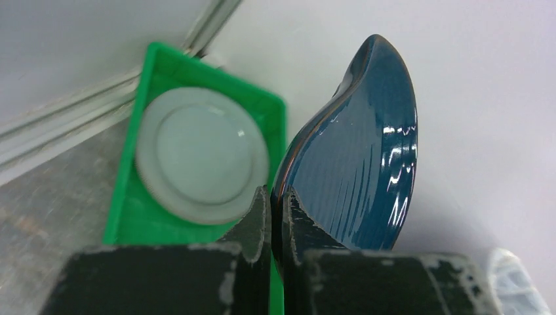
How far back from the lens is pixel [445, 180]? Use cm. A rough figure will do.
The camera is 45 centimeters from pixel [445, 180].
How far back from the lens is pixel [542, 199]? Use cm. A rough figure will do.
The camera is 39 centimeters from pixel [542, 199].
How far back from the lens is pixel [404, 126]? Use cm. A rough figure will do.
The camera is 20 centimeters from pixel [404, 126].
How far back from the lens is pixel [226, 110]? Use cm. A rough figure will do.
The camera is 49 centimeters from pixel [226, 110].
